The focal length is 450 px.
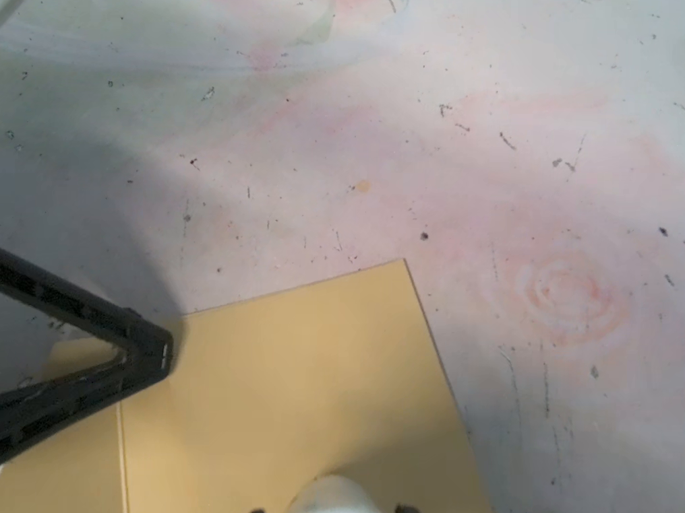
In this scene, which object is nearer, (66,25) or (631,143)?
(631,143)

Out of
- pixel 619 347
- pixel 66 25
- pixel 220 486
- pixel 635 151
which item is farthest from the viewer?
pixel 66 25

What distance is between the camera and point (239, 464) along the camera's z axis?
0.471 ft

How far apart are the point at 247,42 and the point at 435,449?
7.62 inches

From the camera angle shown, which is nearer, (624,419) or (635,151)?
(624,419)

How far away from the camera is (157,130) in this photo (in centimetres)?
20.3

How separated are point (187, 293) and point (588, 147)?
179 millimetres

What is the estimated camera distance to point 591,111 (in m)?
0.214

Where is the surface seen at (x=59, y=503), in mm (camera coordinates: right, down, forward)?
(-89, 73, 137)

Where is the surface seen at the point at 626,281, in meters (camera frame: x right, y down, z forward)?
(0.108, 0.009, 0.177)

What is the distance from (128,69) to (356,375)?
174 millimetres

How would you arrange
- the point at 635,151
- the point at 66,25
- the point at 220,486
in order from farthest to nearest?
the point at 66,25
the point at 635,151
the point at 220,486

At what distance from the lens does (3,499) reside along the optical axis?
137mm

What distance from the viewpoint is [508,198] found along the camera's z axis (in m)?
0.192

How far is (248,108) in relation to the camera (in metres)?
0.210

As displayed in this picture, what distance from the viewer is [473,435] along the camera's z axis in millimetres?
151

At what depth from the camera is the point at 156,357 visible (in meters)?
0.147

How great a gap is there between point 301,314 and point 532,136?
0.128m

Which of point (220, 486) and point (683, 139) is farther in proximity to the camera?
point (683, 139)

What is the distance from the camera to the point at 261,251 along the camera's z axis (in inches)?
7.01

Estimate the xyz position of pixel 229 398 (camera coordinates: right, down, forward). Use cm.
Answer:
(-3.8, 4.6, 15.3)

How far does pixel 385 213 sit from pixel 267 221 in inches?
1.88

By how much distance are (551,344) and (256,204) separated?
0.123 metres
